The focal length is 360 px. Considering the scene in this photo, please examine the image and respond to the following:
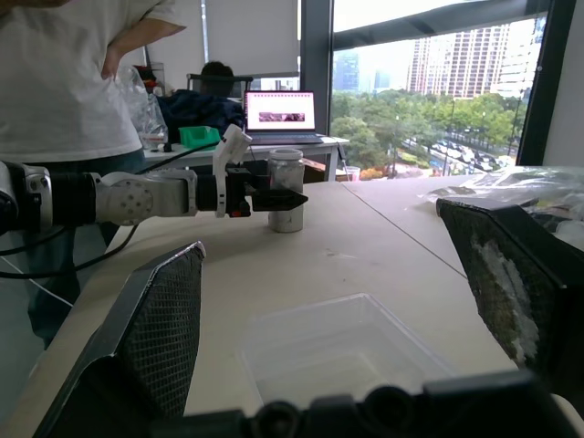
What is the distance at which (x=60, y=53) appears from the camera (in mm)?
981

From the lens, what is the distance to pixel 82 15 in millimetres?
1003

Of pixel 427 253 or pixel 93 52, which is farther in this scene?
pixel 93 52

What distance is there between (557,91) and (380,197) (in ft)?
1.897

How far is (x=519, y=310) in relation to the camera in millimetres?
68

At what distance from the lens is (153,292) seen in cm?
7.4

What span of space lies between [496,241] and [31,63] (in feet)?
4.011

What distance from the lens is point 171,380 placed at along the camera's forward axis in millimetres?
72

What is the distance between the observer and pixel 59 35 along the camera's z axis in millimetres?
973

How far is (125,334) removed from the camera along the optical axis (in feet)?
0.205

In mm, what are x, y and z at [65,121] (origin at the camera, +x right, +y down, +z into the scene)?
(-648, -283, 1024)

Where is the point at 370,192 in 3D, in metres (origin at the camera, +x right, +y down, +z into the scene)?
(0.162, -0.051, 0.702)

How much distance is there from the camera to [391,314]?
0.312m

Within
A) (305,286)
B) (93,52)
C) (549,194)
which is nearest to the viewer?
(305,286)

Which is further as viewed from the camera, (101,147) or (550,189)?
(101,147)

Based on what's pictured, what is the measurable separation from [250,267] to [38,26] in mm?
1011

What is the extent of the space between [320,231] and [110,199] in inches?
10.86
